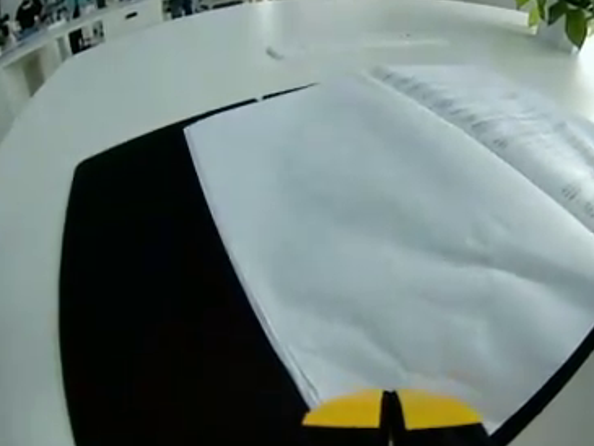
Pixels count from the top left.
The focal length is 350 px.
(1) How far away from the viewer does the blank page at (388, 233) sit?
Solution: 17.2 cm
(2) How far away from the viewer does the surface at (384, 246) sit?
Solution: 16.6 cm
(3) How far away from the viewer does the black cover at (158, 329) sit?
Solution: 14.7 cm
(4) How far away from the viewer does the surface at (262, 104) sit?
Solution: 29.2 cm
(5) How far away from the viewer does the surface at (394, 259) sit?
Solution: 16.0 cm
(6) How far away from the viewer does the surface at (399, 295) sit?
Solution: 14.5 cm
